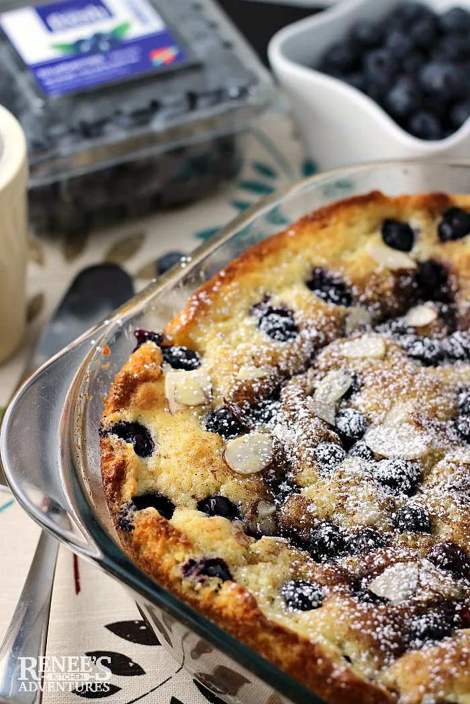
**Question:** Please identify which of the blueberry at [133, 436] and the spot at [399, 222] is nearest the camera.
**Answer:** The blueberry at [133, 436].

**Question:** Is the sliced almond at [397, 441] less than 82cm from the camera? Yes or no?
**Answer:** Yes.

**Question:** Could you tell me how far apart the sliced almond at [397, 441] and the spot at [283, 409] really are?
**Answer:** About 3.4cm.

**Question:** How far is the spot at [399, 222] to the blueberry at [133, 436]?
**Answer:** About 12.3cm.

